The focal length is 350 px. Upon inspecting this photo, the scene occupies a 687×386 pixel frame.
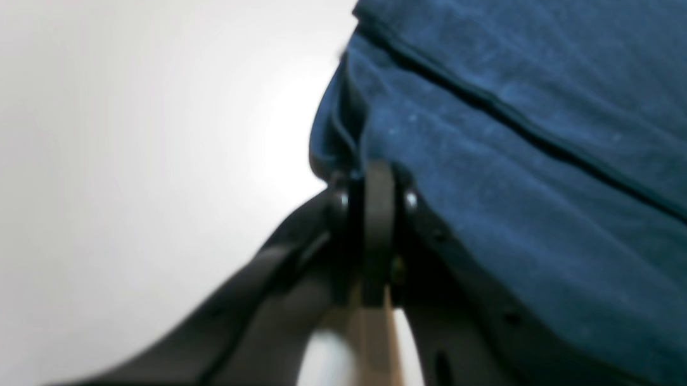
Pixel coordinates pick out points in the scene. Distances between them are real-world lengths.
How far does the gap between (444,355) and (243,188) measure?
0.088 m

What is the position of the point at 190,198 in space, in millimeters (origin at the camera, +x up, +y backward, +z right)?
(-2, -125, -54)

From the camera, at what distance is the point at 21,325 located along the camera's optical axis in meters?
0.104

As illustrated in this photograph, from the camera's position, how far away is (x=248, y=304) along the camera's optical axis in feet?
0.210

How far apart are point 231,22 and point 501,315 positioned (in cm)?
15.4

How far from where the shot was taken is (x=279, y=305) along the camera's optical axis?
7.1cm

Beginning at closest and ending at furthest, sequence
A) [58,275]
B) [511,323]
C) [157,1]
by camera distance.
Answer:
1. [511,323]
2. [58,275]
3. [157,1]

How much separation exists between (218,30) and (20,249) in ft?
0.351

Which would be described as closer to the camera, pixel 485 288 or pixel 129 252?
pixel 485 288

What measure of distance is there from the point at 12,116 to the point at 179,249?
0.253ft

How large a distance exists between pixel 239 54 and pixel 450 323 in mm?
133

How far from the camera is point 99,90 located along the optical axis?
0.135 meters

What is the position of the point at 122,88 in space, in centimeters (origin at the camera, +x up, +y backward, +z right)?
(4.0, -13.7, -8.4)

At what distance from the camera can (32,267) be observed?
0.110m

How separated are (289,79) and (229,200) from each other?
0.189 feet

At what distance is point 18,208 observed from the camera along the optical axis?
115 millimetres

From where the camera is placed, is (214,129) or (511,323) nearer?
(511,323)

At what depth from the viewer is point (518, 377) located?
0.160ft

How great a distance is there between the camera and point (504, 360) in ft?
0.172

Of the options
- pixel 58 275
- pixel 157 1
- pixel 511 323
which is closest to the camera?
pixel 511 323

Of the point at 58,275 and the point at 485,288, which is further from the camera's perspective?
the point at 58,275

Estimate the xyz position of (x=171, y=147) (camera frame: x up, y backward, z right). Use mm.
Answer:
(16, -131, -63)

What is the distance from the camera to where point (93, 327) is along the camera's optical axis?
107 millimetres
